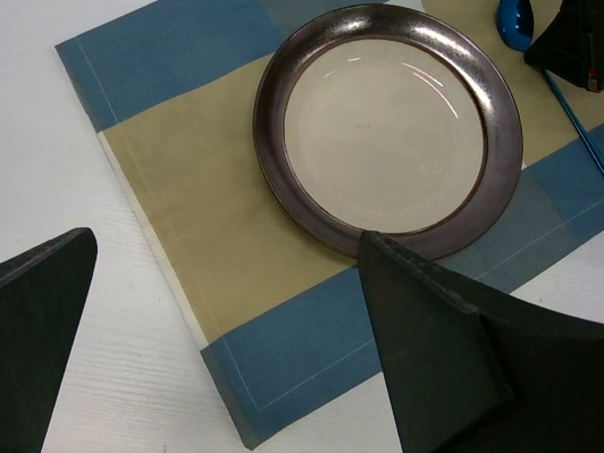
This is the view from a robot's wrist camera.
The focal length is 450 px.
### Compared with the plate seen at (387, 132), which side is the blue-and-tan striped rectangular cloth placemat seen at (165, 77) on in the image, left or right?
left

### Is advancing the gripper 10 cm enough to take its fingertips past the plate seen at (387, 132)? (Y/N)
N

